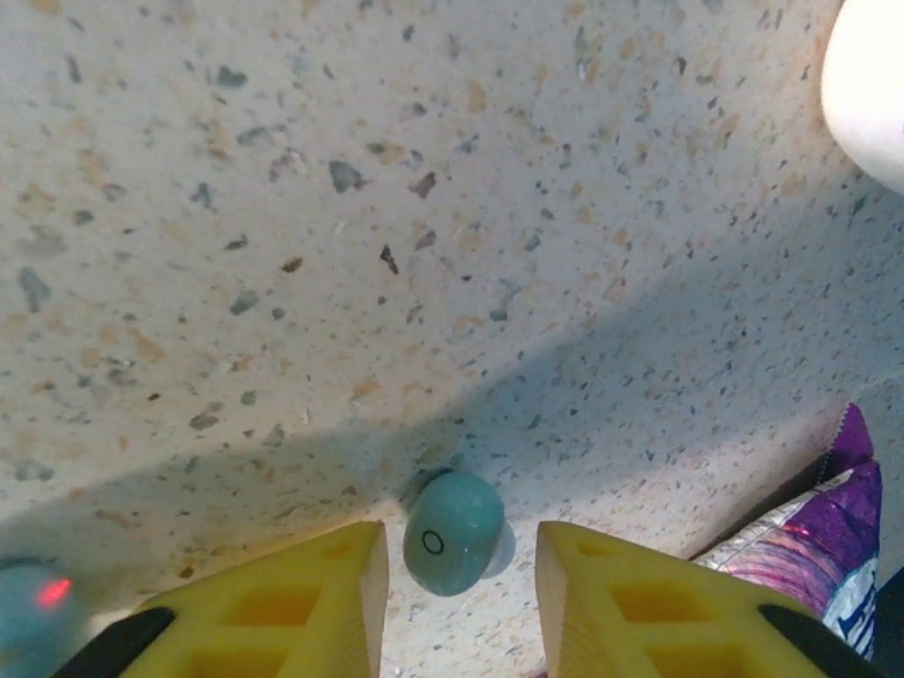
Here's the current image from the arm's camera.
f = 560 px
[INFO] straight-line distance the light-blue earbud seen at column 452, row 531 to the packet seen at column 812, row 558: 12.1 centimeters
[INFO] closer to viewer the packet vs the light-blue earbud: the light-blue earbud
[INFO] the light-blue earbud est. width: 1.8 centimeters
